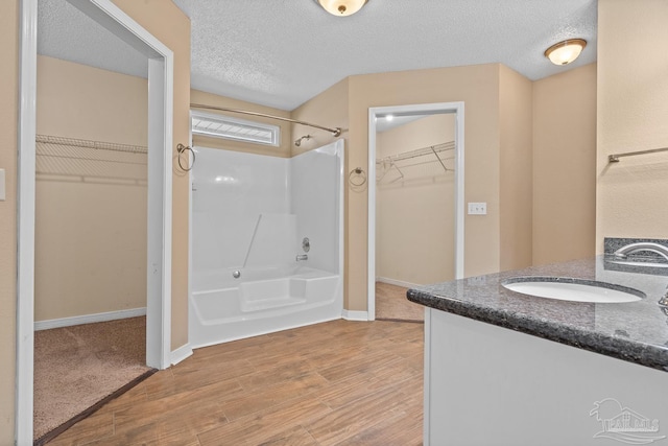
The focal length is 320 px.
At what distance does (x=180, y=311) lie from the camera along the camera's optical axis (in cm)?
226

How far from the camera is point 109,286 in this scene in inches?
125

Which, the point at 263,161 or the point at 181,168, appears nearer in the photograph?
the point at 181,168

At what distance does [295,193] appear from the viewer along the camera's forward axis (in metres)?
4.12

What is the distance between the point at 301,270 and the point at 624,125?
9.82 ft

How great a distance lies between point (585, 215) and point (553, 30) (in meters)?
1.60

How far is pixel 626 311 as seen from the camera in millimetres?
593

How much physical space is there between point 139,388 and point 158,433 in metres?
0.52

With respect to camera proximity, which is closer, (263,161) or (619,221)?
(619,221)

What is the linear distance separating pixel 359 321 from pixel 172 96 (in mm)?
2463

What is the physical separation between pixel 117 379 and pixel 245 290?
1.08 meters

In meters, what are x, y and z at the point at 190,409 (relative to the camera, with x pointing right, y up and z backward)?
(-0.74, -0.96, -1.64)

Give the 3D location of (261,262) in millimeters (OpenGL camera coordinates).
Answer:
(-889, -486, -3898)

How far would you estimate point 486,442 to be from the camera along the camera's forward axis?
645 millimetres

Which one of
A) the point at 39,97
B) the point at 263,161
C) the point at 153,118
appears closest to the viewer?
the point at 153,118

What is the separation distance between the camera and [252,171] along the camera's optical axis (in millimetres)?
3965

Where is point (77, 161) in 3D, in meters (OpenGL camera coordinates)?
(-2.43, 0.58, -3.02)

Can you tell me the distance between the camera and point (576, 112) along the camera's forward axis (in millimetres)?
2959

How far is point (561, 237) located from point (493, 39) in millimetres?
1925

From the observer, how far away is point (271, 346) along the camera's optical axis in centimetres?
249

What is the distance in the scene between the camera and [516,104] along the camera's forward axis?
122 inches

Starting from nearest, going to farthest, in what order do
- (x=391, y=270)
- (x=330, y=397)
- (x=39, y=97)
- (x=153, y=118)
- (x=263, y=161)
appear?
(x=330, y=397)
(x=153, y=118)
(x=39, y=97)
(x=263, y=161)
(x=391, y=270)

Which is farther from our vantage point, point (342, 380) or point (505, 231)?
point (505, 231)
